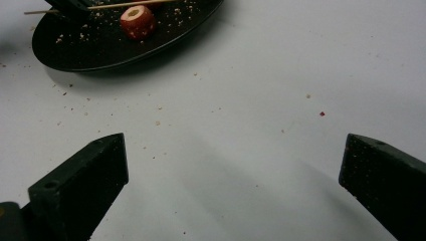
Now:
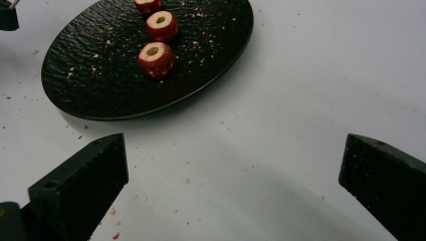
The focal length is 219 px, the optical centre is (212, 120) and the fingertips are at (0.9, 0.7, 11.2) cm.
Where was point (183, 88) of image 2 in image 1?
[159, 43]
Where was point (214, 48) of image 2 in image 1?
[192, 12]
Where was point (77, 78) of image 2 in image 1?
[65, 43]
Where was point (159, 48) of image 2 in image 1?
[139, 10]
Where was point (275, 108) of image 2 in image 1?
[247, 60]
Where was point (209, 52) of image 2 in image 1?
[187, 15]
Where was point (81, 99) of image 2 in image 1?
[66, 59]
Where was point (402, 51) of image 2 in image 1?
[372, 7]
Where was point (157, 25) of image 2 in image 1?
out of view
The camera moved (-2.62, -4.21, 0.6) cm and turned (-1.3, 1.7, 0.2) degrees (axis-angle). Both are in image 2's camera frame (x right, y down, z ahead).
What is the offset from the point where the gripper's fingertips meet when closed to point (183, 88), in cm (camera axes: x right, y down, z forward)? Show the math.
Match in image 1: (159, 43)
Lens distortion: small
With the camera's turn undone = (159, 43) rotated by (1.3, -1.7, -0.2) degrees = (151, 37)
Parallax in y = 37 − 88 = -51 px
Pixels from centre = 37 − 120 = -83 px
Depth = (focal length × move down − pixels from centre × move ahead) ÷ parallax = (219 × (-4.21) − (-83) × 0.6) ÷ (-51) = (-921.99 − (-49.8)) ÷ (-51) = -872.19 ÷ (-51) = 17.1 cm
Right of the camera = (x − centre x) × depth ÷ focal length = (183 − 212) × 17.1 ÷ 219 = -2.3 cm
Down from the camera = (y − centre y) × depth ÷ focal length = (88 − 120) × 17.1 ÷ 219 = -2.5 cm
Offset = (right, down, depth) − fingertips = (-2.3, -2.5, 17.1) − (0.9, 0.7, 11.2) = (-3.2, -3.2, 5.9) cm
Is that point where the fingertips would close? no
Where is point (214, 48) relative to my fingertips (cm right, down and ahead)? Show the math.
Match in image 1: (192, 12)
Lens distortion: small
With the camera's turn undone = (192, 12) rotated by (1.3, -1.7, -0.2) degrees = (185, 5)
Parallax in y = 5 − 48 = -43 px
Pixels from centre = 5 − 120 = -115 px
Depth = (focal length × move down − pixels from centre × move ahead) ÷ parallax = (219 × (-4.21) − (-115) × 0.6) ÷ (-43) = (-921.99 − (-69)) ÷ (-43) = -852.99 ÷ (-43) = 19.8 cm
Right of the camera = (x − centre x) × depth ÷ focal length = (214 − 212) × 19.8 ÷ 219 = 0.2 cm
Down from the camera = (y − centre y) × depth ÷ focal length = (48 − 120) × 19.8 ÷ 219 = -6.5 cm
Offset = (right, down, depth) − fingertips = (0.2, -6.5, 19.8) − (0.9, 0.7, 11.2) = (-0.7, -7.2, 8.6) cm
Is that point where the fingertips would close? no
